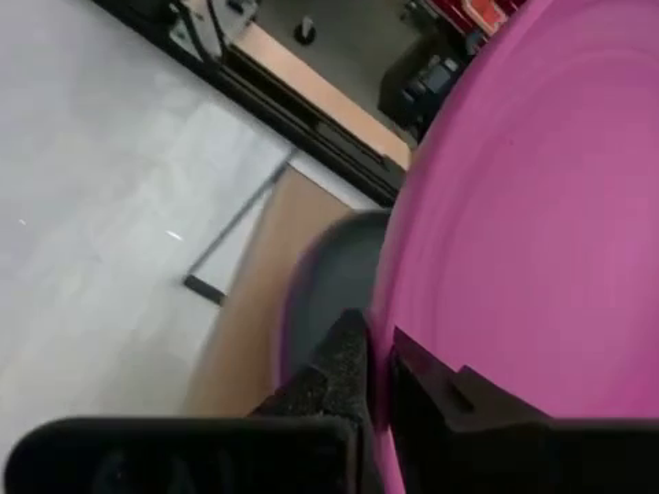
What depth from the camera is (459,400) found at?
63 millimetres

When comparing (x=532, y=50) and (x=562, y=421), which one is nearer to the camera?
(x=562, y=421)

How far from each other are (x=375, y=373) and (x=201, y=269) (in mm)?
296

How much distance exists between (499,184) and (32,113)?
0.364 meters

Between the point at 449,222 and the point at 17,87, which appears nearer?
the point at 449,222

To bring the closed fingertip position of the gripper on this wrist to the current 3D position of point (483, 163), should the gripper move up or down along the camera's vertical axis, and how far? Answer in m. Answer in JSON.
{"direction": "up", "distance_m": 0.041}

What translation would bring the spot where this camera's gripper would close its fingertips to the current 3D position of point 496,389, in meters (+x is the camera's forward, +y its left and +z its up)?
(-0.043, -0.017, -0.002)

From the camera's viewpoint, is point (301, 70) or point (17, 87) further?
point (301, 70)

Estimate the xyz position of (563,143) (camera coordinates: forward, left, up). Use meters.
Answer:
(0.130, -0.068, 0.030)

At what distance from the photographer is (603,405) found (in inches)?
6.52

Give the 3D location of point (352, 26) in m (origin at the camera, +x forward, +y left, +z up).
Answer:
(2.975, -0.150, 1.480)

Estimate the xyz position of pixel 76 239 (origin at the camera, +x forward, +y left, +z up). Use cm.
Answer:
(31.0, 18.1, 0.5)

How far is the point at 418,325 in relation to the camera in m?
0.117

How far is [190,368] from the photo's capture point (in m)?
0.314

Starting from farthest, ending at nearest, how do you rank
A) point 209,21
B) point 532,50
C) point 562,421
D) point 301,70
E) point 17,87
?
point 301,70 → point 209,21 → point 17,87 → point 532,50 → point 562,421

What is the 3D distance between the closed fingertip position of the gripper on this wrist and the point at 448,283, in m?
0.030

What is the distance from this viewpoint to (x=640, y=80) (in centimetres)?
13.6

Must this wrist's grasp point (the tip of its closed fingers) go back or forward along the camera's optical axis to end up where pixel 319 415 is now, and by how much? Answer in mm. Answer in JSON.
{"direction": "back", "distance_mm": 51}

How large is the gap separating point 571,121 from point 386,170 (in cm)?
48.9

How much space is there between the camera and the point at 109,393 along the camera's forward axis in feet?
0.895

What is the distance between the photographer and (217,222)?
1.306 feet

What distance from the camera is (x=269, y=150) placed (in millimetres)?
497

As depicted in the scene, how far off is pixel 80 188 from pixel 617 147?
13.37 inches

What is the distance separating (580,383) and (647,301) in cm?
4.1

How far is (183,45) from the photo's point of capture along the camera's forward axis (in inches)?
18.43

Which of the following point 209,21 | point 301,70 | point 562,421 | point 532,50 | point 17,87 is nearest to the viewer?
point 562,421

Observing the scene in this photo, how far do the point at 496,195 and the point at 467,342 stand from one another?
0.144 feet
